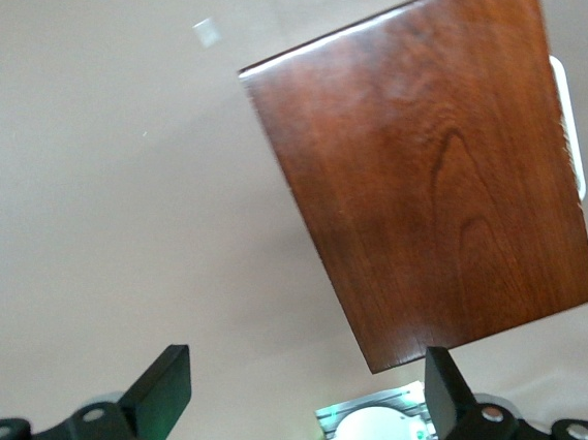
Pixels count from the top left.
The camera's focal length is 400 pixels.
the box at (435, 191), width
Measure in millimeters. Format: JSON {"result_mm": 252}
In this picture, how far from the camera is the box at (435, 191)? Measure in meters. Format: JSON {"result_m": 0.377}
